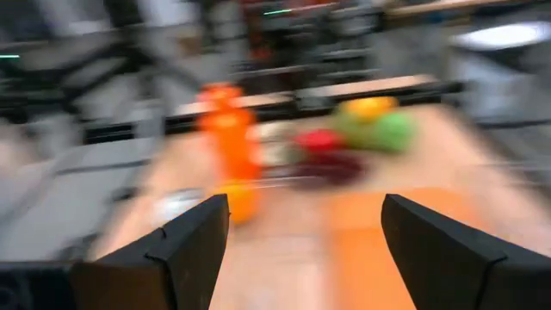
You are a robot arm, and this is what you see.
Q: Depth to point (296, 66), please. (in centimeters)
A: The camera is 52.1cm from point (296, 66).
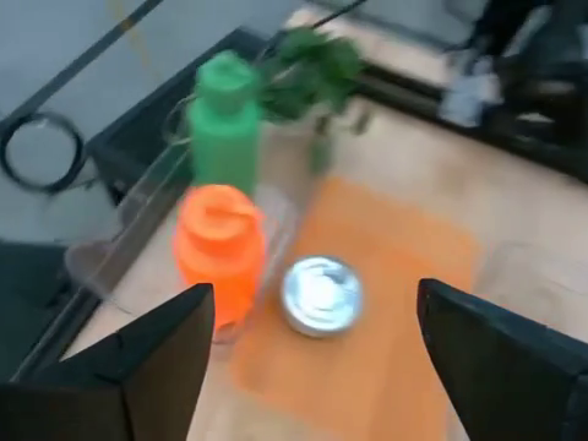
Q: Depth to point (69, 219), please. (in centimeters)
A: The camera is 134.8cm from point (69, 219).
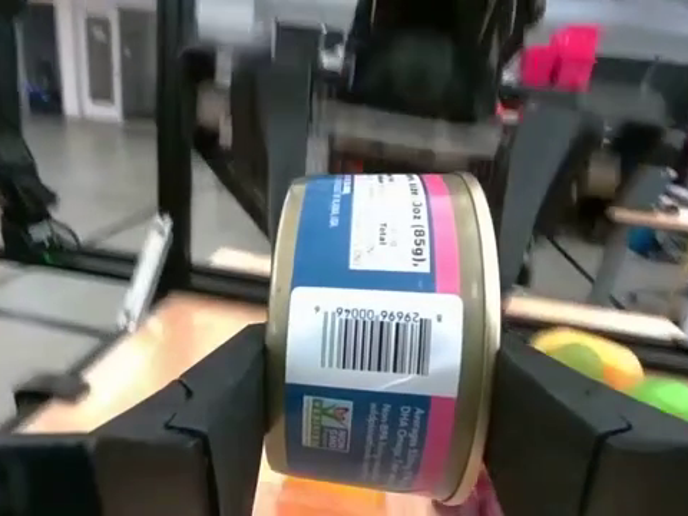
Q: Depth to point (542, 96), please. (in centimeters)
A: The camera is 16.0cm from point (542, 96).
